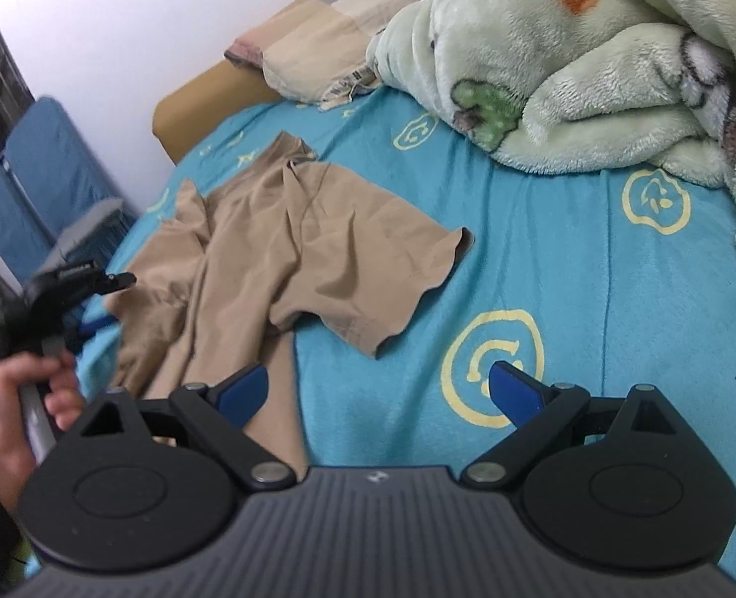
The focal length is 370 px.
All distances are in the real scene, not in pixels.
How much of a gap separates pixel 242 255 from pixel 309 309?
0.135 meters

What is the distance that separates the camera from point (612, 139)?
0.226 meters

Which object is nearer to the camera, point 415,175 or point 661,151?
point 661,151

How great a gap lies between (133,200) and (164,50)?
1.856ft

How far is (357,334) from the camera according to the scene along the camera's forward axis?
22.8 cm

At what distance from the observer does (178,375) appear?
260mm

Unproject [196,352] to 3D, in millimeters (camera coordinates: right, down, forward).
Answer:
(-137, 44, 272)

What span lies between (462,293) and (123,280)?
12.36 inches

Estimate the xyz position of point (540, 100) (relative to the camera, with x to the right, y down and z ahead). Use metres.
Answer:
(0.146, -0.167, 0.255)

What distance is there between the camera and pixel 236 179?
484 millimetres

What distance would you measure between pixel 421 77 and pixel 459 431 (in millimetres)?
358

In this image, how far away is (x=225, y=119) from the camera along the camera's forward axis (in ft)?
2.781

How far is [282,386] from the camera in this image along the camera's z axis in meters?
0.226

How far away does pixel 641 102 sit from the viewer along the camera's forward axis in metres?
0.190

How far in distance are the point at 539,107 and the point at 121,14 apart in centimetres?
121.1

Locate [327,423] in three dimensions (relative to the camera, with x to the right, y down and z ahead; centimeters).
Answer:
(-2.4, 7.3, 20.6)

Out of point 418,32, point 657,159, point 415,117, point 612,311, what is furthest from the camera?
point 415,117

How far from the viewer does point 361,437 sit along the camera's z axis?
0.639 ft

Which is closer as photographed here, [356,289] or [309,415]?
[309,415]

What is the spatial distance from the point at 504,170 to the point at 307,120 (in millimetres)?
443

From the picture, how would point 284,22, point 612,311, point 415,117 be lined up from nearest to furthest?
1. point 612,311
2. point 415,117
3. point 284,22

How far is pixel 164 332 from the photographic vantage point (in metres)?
0.294

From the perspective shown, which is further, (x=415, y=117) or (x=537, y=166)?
(x=415, y=117)
